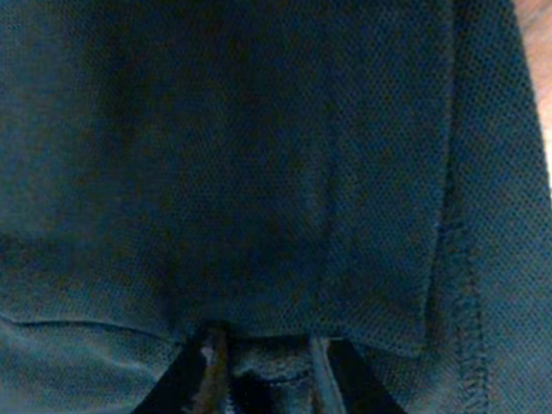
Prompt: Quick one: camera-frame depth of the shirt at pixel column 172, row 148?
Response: About 91 millimetres.

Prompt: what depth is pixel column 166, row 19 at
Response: About 84 millimetres.

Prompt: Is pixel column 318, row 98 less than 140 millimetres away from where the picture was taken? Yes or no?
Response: Yes.

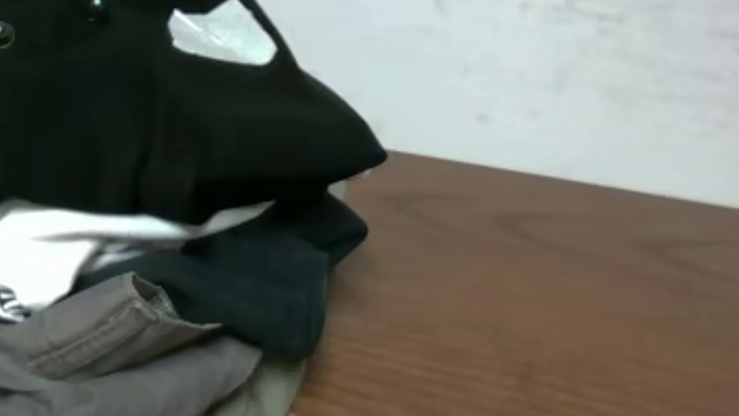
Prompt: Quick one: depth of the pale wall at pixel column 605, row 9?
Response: About 558 millimetres.

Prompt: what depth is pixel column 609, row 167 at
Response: About 616 millimetres.

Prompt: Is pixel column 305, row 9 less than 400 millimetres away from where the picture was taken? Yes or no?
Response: No.

